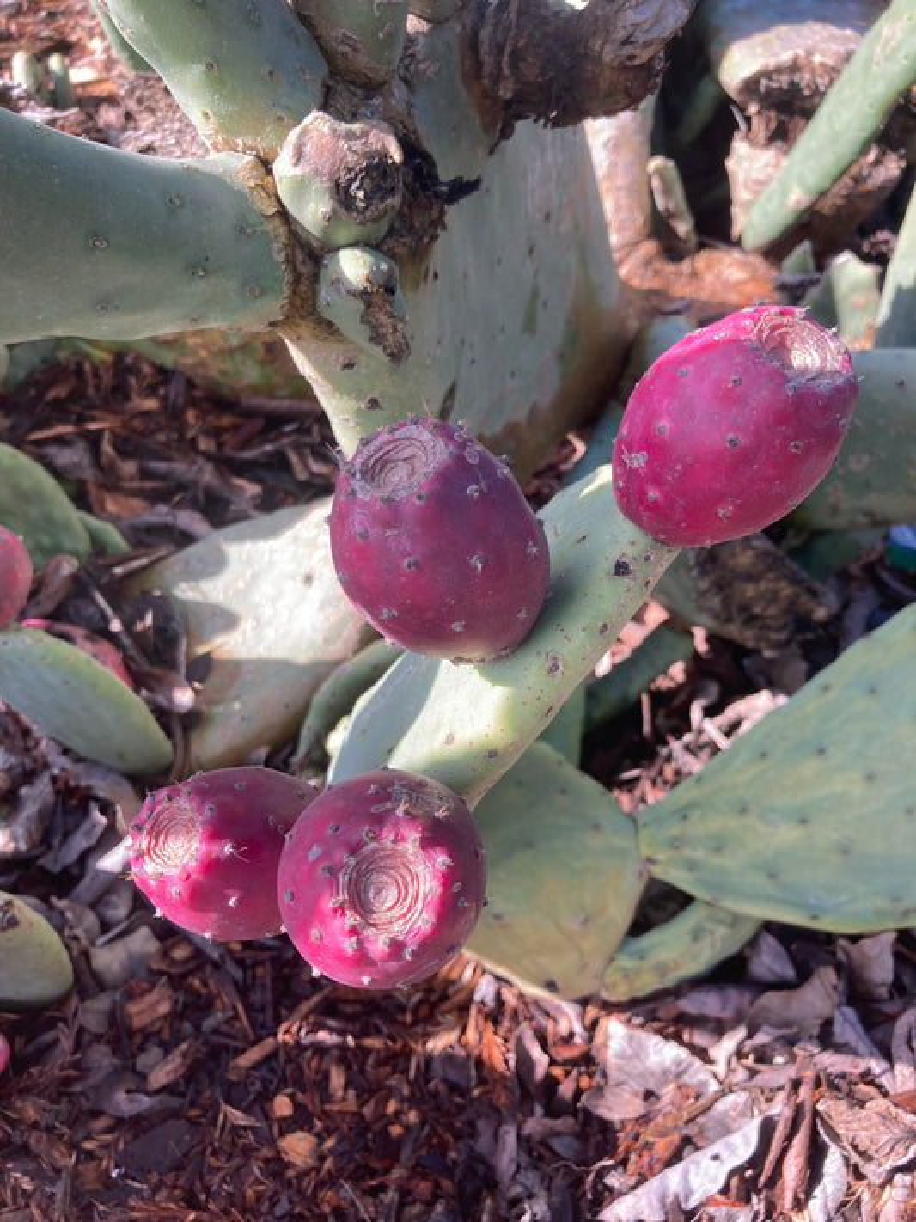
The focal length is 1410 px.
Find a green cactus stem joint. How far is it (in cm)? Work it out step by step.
Location: (341, 179)
Edge pixels: (308, 116), (373, 243)
Size in the image = sqrt((373 - 308)^2 + (243 - 116)^2) = 143 px
Physical size ≈ 4.4 cm
Distance = focal length * physical size / size in the image = 1410 * 4.4 / 143 = 43.4 cm
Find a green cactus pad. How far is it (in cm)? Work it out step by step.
Location: (525, 679)
Edge pixels: (335, 775), (641, 531)
Size in the image = sqrt((641 - 335)^2 + (775 - 531)^2) = 391 px
Physical size ≈ 11.4 cm
Distance = focal length * physical size / size in the image = 1410 * 11.4 / 391 = 41.1 cm
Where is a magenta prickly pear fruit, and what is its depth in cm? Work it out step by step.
Location: (439, 542)
Edge pixels: (373, 433), (504, 653)
Size in the image = sqrt((504 - 373)^2 + (653 - 433)^2) = 256 px
Physical size ≈ 6.6 cm
Distance = focal length * physical size / size in the image = 1410 * 6.6 / 256 = 36.4 cm
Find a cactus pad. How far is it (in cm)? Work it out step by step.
Location: (554, 877)
Edge pixels: (552, 748), (555, 994)
Size in the image = sqrt((555 - 552)^2 + (994 - 748)^2) = 246 px
Physical size ≈ 8.8 cm
Distance = focal length * physical size / size in the image = 1410 * 8.8 / 246 = 50.4 cm
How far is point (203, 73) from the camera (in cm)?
43.3
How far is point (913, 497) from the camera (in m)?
0.610
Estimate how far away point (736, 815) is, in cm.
50.2
